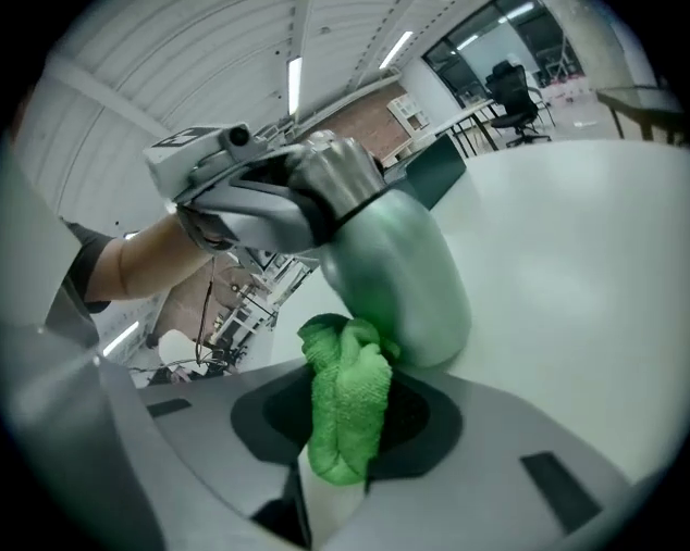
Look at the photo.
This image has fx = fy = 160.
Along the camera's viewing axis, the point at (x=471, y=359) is 9 cm out.
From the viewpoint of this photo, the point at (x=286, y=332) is 34 cm away.
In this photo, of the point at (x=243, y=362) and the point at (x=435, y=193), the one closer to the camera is the point at (x=435, y=193).
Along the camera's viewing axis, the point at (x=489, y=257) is 12 cm out.
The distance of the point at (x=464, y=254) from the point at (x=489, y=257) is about 3 cm.
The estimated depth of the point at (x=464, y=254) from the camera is 15 cm.
